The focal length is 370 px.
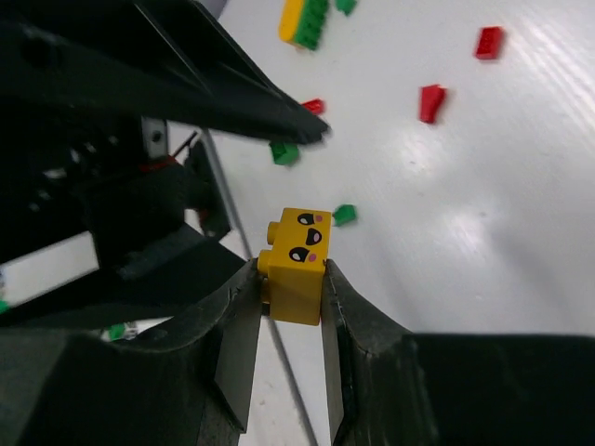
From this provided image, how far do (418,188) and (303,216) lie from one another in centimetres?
25.1

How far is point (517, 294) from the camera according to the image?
0.974 ft

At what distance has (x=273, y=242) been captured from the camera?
136 mm

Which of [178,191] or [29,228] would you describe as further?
[178,191]

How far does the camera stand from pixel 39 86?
9.6 cm

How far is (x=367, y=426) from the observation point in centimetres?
5.2

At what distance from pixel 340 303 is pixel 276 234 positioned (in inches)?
1.80

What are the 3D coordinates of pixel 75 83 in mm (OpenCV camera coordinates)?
(-62, -37, 97)

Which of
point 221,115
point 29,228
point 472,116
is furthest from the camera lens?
point 472,116

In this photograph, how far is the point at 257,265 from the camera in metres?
0.133

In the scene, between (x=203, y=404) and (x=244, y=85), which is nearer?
(x=203, y=404)

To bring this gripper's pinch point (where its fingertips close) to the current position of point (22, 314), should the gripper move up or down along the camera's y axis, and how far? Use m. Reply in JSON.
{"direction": "down", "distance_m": 0.020}

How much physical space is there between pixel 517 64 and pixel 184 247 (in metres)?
0.300

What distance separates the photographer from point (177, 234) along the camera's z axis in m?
0.198

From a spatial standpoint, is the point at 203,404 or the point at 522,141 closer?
the point at 203,404

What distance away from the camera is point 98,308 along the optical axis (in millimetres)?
155

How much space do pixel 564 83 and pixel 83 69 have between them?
32.1cm

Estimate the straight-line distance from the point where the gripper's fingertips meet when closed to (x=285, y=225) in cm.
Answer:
2.1

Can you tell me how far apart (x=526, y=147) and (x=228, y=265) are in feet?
0.847

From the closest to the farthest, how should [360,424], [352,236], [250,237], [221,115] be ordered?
[360,424] → [221,115] → [352,236] → [250,237]

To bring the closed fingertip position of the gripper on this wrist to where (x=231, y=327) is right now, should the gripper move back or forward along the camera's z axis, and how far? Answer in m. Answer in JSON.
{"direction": "back", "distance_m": 0.063}

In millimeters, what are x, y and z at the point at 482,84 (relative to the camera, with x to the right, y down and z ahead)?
(157, -121, 320)

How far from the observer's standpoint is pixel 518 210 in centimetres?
29.8

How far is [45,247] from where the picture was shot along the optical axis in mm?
162

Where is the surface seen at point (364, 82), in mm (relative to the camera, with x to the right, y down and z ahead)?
(68, -158, 414)

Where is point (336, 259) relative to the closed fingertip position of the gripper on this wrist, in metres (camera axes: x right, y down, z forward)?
(0.043, 0.028, 0.291)
